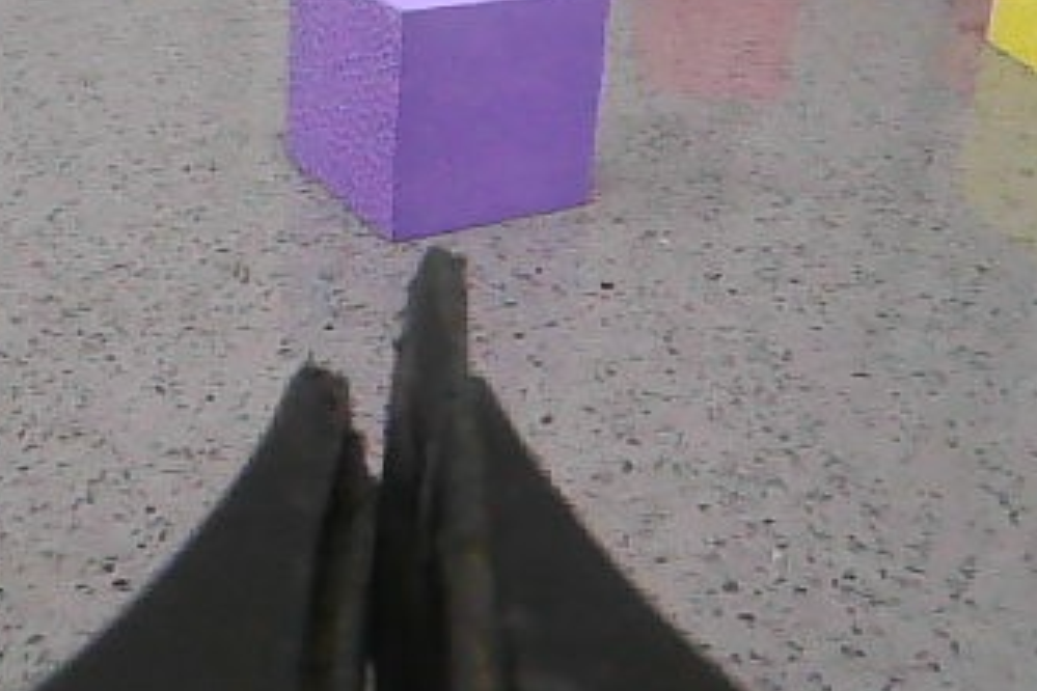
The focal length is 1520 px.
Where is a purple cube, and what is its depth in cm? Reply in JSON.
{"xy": [446, 48], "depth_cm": 35.6}
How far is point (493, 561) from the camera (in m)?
0.083
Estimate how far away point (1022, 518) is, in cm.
27.7
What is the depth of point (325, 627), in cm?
8.4
